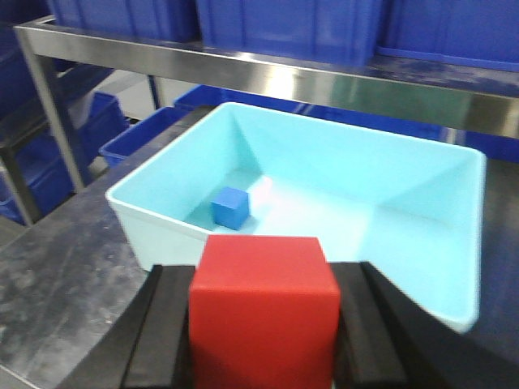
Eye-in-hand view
[request] Jaw opening for the small blue cube near (x=231, y=207) in cm?
[reply] 5.1 cm.
[request] Judging from the image, how far is the pale turquoise tub from the red cube near (x=263, y=311) in cm?
[reply] 39.4 cm.
